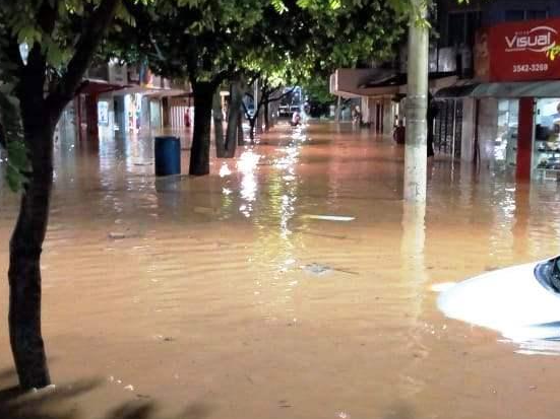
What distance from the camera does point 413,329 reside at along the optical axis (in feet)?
23.9

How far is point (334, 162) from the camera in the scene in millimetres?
27338

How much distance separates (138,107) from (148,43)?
43.1m

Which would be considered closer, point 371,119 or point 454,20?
point 454,20

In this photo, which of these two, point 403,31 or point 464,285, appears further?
point 403,31

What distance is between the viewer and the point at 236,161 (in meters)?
26.9

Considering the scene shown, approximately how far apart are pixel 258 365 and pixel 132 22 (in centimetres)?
299

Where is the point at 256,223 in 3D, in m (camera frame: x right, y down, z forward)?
(-0.37, 0.22, 13.46)

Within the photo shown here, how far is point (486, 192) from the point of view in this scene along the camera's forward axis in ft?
59.8

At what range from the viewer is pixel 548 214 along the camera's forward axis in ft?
48.6

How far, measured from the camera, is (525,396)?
559cm

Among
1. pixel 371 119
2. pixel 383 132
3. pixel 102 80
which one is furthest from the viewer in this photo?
pixel 371 119

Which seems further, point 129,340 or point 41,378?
point 129,340

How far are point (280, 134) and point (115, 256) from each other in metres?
42.3

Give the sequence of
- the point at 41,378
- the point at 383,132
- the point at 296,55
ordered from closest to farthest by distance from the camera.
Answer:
the point at 41,378 < the point at 296,55 < the point at 383,132

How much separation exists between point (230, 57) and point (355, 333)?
1113 cm

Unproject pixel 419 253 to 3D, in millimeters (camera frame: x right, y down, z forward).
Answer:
(1786, 561, 10948)

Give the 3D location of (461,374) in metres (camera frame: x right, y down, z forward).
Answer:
(1.29, 1.18, 6.04)

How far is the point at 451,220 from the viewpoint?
13940mm

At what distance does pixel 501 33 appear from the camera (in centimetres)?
2102

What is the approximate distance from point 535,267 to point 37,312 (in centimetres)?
440

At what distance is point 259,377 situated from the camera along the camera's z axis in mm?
6047

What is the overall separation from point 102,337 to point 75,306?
1.15m
